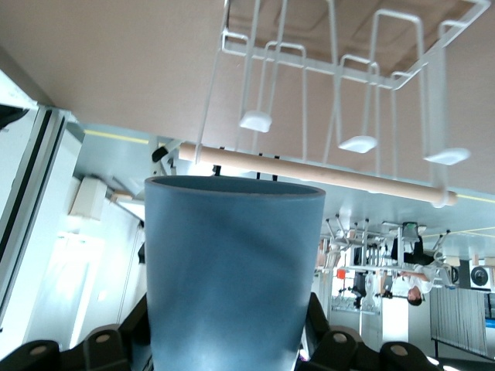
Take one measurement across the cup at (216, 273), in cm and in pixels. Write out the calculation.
True span: about 6.4 cm
Endpoints: (146, 273), (312, 273)
Apparent span = 312 - 146 = 166 px
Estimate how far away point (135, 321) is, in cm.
12.4
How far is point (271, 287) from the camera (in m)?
0.102
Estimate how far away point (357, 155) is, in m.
0.618
